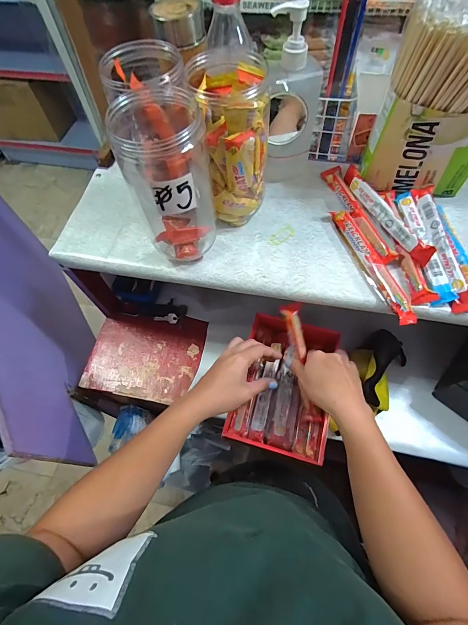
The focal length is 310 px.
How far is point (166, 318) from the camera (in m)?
0.627
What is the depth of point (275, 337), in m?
0.482
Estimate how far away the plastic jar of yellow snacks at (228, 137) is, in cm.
40.7
